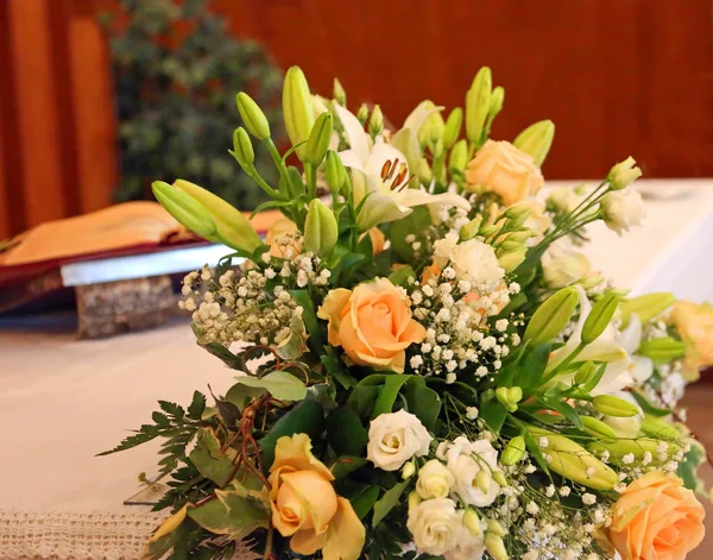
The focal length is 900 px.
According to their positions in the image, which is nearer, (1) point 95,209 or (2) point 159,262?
(2) point 159,262

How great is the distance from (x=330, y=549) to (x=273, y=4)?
3.65 metres

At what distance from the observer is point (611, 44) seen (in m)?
3.43

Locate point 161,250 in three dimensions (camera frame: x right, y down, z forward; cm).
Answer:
(-25, -4, 116)

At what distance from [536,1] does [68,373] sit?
292 cm

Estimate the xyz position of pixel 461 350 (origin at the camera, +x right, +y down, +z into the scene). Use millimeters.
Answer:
(67, 45, 573)

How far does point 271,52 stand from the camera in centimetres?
389

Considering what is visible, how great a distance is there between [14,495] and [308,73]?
3336 mm

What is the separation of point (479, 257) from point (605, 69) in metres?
3.10

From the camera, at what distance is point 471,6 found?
11.7ft

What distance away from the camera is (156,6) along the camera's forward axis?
3.29 m

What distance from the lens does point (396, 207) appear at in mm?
641

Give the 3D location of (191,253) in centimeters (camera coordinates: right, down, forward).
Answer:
(-21, -3, 117)

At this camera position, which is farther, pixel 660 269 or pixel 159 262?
pixel 660 269

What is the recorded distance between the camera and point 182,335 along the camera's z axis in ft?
3.80

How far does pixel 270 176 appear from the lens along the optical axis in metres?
3.34

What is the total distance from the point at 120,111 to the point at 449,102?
1.33 metres

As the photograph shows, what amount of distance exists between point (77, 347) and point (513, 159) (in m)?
0.62

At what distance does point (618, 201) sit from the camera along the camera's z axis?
69 cm

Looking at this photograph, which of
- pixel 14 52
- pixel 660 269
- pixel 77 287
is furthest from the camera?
pixel 14 52

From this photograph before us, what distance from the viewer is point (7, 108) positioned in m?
3.28

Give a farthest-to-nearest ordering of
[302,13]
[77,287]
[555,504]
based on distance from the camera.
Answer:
[302,13]
[77,287]
[555,504]

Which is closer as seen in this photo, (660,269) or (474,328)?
(474,328)
